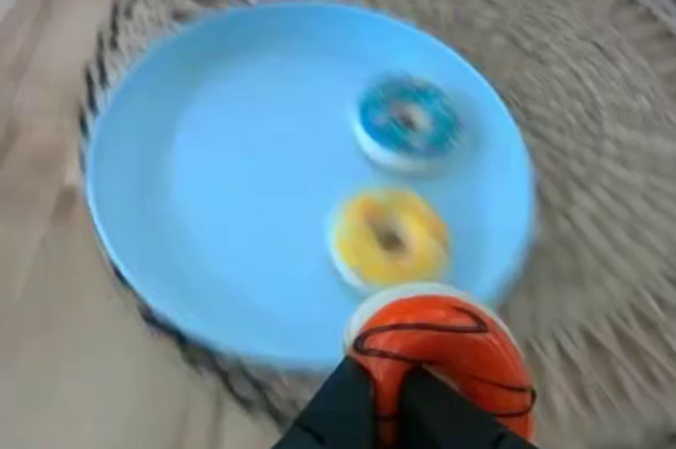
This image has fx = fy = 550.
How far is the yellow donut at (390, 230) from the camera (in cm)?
22.8
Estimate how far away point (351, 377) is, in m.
0.09
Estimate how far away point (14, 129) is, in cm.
25.2
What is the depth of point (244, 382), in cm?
21.4
